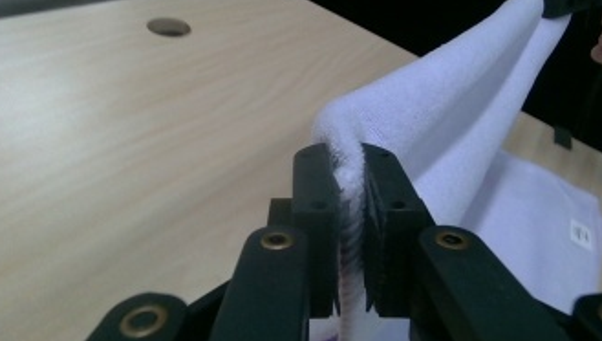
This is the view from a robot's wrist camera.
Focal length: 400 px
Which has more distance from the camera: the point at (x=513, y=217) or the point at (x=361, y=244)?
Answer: the point at (x=513, y=217)
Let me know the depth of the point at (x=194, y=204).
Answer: roughly 28.0 cm
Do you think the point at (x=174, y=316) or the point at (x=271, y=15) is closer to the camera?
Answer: the point at (x=174, y=316)
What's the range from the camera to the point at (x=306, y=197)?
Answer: roughly 8.3 cm
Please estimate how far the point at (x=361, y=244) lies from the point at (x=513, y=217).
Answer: roughly 29.8 cm
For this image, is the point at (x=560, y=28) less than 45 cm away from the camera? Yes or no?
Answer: yes
